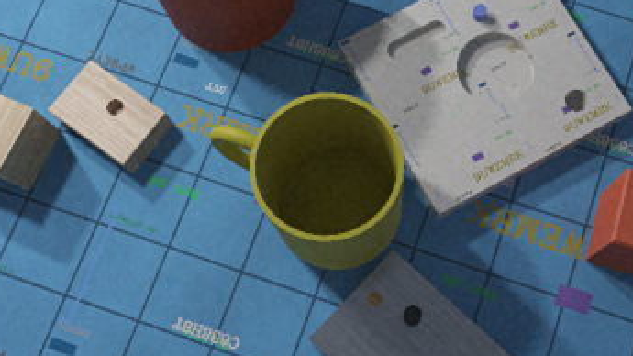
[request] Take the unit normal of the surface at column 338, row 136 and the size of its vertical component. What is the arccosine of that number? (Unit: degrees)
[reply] 90
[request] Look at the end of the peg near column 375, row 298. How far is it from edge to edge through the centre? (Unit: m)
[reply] 0.008
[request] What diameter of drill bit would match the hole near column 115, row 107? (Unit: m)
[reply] 0.011
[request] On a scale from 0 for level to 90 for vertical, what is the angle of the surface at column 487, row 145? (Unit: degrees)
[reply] 0
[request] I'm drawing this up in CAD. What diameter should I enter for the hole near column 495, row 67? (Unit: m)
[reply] 0.051
